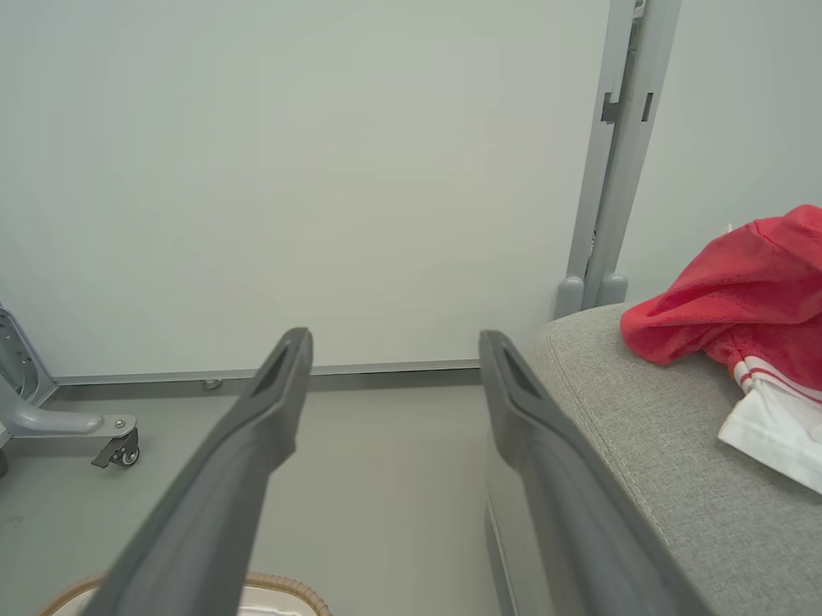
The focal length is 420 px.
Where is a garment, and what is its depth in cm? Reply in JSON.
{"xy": [797, 300], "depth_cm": 22.9}
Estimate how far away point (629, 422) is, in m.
0.283
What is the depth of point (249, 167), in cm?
58.7
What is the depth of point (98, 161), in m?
0.581
